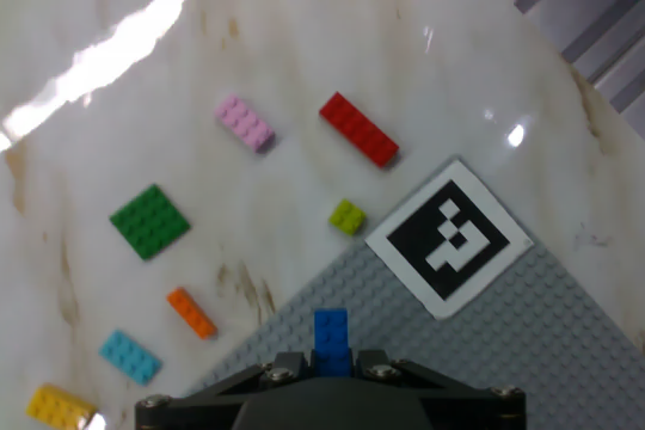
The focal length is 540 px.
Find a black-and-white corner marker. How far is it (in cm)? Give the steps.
Location: (449, 239)
Opposite edges: (402, 283), (495, 199)
Apparent span = sqrt((495 - 402)**2 + (283 - 199)**2) = 125 px
Actual span ~ 7.1 cm
Depth = focal length * actual span / apparent span = 540 * 7.1 / 125 = 30.7 cm
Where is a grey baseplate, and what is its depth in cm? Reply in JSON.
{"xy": [532, 338], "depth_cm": 31.1}
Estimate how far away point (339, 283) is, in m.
0.30
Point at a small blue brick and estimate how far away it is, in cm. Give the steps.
Location: (123, 352)
Opposite edges: (106, 340), (153, 375)
Apparent span = sqrt((153 - 106)**2 + (375 - 340)**2) = 59 px
Actual span ~ 3.2 cm
Depth = focal length * actual span / apparent span = 540 * 3.2 / 59 = 29.3 cm
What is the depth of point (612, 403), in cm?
31.4
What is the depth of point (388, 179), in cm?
30.7
